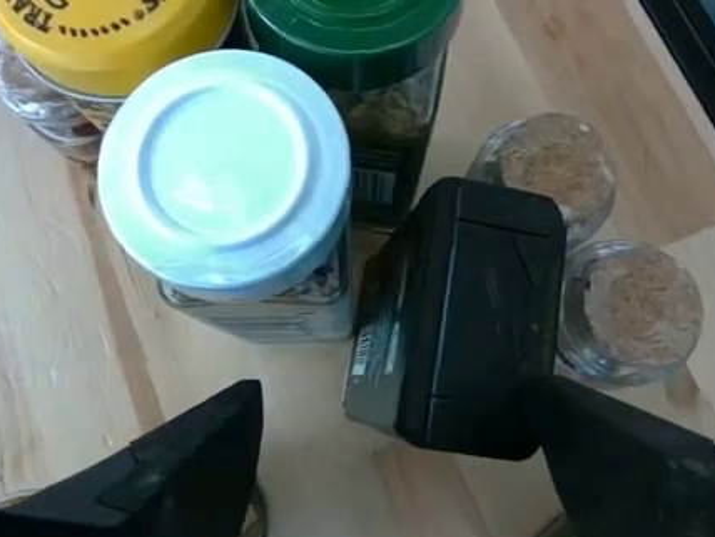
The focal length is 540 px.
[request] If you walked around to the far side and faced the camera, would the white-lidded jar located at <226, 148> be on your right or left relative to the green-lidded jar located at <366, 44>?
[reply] Right
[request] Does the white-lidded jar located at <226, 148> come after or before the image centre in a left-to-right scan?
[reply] Before
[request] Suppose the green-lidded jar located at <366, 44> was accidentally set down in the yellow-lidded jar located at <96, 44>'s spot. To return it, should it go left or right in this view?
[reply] Right
